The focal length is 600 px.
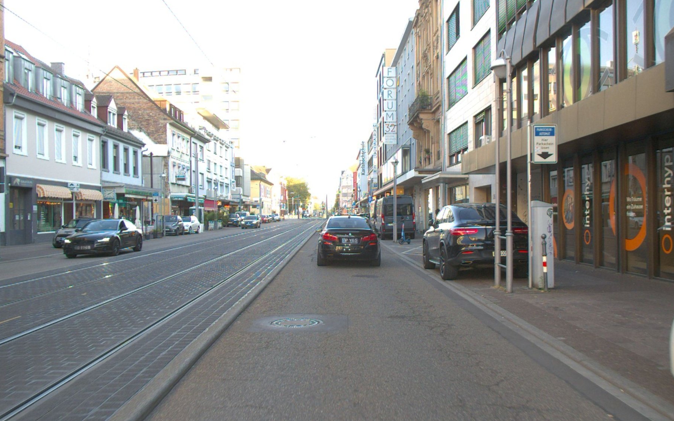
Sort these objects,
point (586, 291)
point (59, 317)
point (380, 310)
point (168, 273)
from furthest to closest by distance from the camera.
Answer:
point (168, 273)
point (586, 291)
point (380, 310)
point (59, 317)

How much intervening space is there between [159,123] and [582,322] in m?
57.1

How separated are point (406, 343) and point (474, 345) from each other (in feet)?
2.67

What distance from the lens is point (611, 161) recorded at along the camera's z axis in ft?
51.2

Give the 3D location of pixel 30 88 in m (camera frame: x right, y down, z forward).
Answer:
(-17.37, -6.58, 34.55)

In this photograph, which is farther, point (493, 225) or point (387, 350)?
point (493, 225)

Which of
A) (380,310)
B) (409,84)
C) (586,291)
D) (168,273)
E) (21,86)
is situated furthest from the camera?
(409,84)

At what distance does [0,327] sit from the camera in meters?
8.11

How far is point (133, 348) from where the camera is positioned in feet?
22.0

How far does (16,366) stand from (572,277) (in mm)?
11628

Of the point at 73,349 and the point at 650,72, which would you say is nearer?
the point at 73,349

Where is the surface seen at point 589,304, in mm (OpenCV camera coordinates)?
(4266, 1525, 10087)

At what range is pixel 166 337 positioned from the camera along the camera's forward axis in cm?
735

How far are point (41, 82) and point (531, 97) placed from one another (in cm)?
2877

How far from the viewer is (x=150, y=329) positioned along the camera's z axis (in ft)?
26.1

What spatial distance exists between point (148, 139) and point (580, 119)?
53553mm

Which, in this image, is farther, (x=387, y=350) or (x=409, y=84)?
(x=409, y=84)

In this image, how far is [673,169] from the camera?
12.9 meters

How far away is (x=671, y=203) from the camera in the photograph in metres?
12.3

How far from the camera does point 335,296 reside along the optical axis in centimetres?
1148

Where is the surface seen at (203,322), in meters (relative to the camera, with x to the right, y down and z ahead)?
(-1.84, 1.46, 8.34)

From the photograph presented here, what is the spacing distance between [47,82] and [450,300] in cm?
3356

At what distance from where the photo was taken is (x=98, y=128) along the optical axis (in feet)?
137
